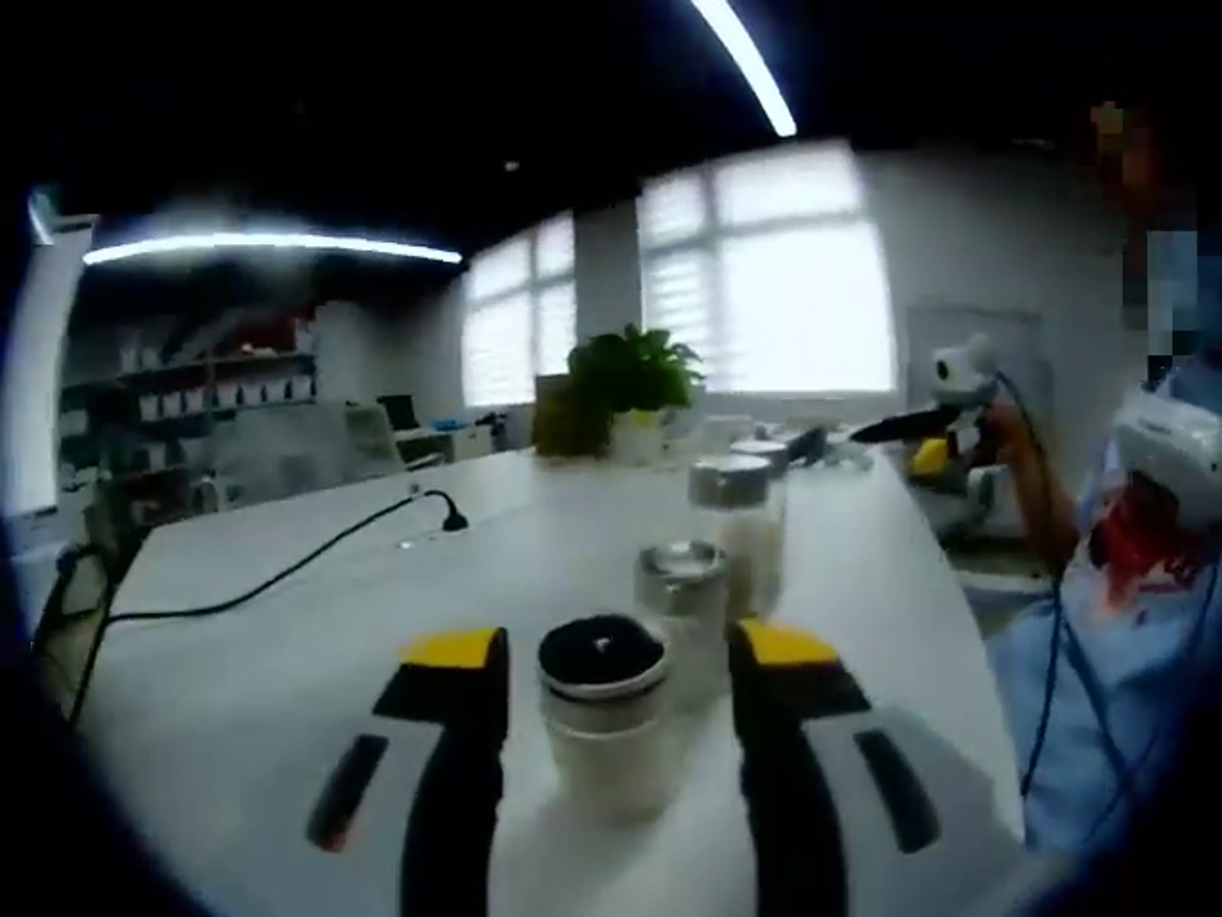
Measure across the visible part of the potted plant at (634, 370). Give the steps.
Actual span ≈ 33.4 cm
Edges: (599, 431), (659, 329)
Span in the image = √((659 - 599)² + (431 - 329)²) = 118 px
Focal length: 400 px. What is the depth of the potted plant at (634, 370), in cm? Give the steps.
Depth = focal length × actual span / span in the image = 400 × 33.4 / 118 = 113.2 cm
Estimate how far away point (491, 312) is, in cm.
391.9
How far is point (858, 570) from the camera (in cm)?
33.0
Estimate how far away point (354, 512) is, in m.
0.608
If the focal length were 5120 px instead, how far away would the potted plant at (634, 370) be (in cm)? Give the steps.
Depth = focal length × actual span / span in the image = 5120 × 33.4 / 118 = 1449.2 cm
